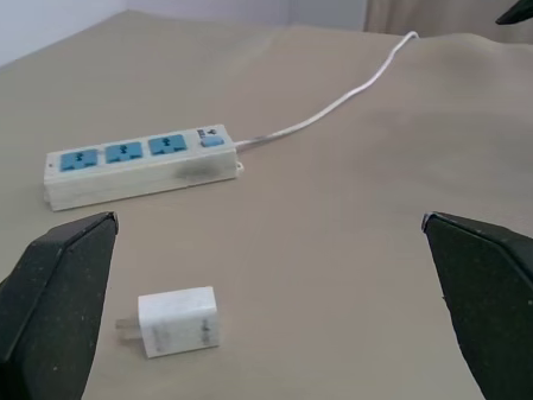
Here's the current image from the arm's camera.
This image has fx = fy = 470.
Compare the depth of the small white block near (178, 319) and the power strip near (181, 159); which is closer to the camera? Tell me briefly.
The small white block is nearer.
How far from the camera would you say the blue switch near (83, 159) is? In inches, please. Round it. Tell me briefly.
The depth is 16 inches.
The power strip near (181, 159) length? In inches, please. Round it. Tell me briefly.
Probably 6 inches.
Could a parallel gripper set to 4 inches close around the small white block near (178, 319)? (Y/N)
Y
